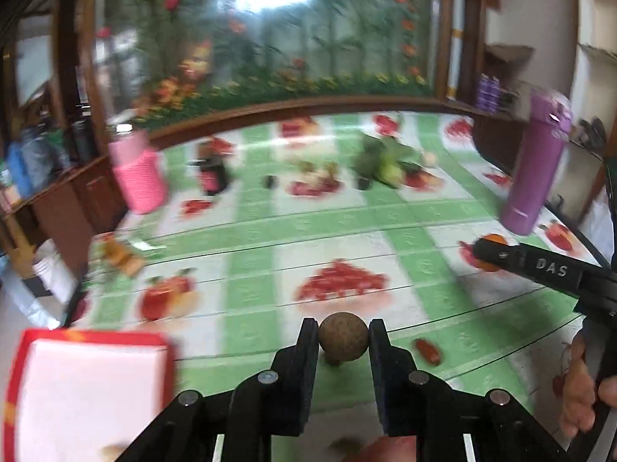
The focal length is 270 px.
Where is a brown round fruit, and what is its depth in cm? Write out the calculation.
Position in the image: (342, 334)
Edges: (343, 312), (343, 361)
Apparent size = 361 - 312 = 49 px
True size ~ 2.2 cm
Distance = focal length * true size / apparent size = 270 * 2.2 / 49 = 12.1 cm
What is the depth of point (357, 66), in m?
1.108
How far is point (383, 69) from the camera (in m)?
1.139
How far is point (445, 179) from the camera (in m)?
0.462
